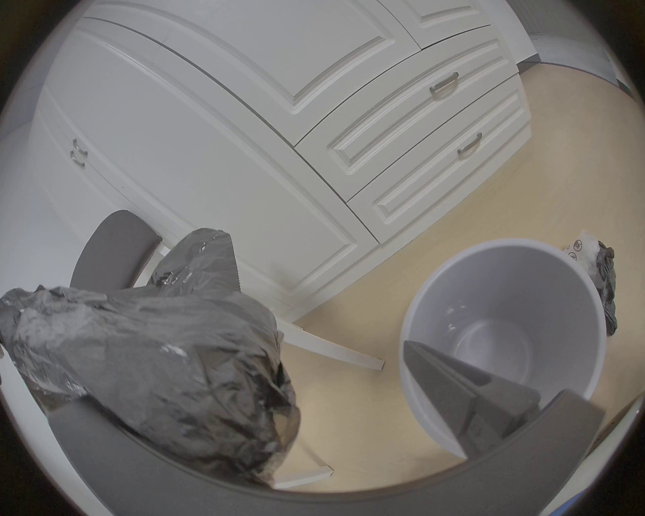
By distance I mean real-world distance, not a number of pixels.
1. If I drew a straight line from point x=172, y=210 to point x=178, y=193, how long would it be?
Roughly 0.056 m in a straight line.
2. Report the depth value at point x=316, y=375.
That's 0.503 m.
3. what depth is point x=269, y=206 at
Point x=269, y=206 sits about 0.414 m away.
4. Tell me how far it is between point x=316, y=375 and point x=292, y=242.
Best guess: 0.435 m.
